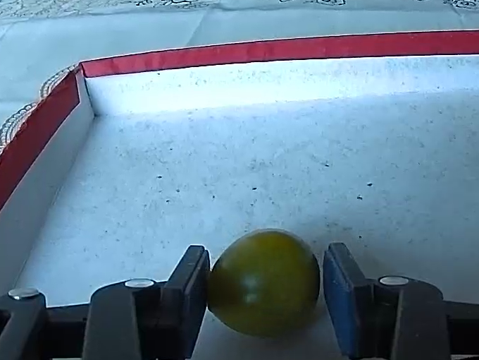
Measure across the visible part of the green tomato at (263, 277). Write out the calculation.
Real size ≈ 3.0 cm
Endpoints: (259, 336), (267, 229)
Size in the image = √((267 − 259)² + (336 − 229)²) = 107 px
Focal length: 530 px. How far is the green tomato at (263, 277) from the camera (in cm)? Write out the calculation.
Depth = focal length × real size / size in the image = 530 × 3.0 / 107 = 14.9 cm
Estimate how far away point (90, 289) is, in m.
0.18
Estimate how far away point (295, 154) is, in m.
0.25
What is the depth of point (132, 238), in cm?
20.9
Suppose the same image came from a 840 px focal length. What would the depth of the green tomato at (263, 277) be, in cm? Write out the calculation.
Depth = focal length × real size / size in the image = 840 × 3.0 / 107 = 23.6 cm
